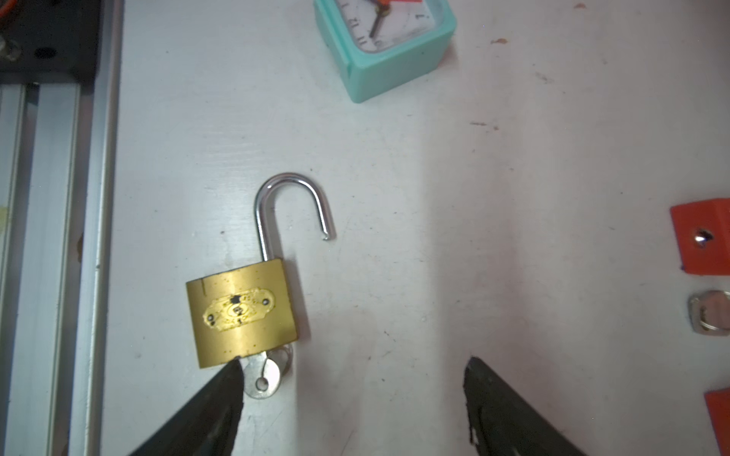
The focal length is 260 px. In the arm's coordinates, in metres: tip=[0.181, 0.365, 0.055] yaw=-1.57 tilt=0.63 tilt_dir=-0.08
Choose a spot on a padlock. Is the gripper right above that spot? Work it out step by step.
Padlock: pixel (242, 314)
Where the gripper would land: (343, 340)
Gap right in the image ≈ -0.049 m
Gap up in the image ≈ 0.016 m
Image right, in the arm's axes = (cos(yaw), sin(yaw)) = (cos(-1.57), sin(-1.57)) = (0.001, -1.000)
Image up, in the arm's axes = (-sin(yaw), cos(yaw)) = (1.000, 0.001)
Move = gap right * image right + gap up * image up = -0.049 * (0.001, -1.000) + 0.016 * (1.000, 0.001) = (0.016, 0.049) m
Target = tip + move = (0.181, 0.365) + (0.016, 0.049) = (0.197, 0.414) m
Length of the move = sqrt(0.016^2 + 0.049^2) = 0.052 m
Lined up (within 0.02 m)? 0.052 >= 0.02, so no
